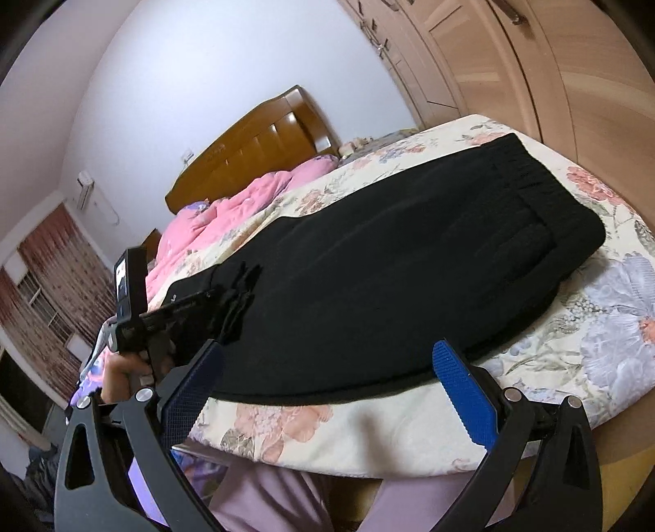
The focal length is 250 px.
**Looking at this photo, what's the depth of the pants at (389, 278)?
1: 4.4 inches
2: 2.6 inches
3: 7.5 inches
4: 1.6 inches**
3

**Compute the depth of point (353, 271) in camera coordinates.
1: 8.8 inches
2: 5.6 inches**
1

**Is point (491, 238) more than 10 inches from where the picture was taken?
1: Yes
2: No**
2

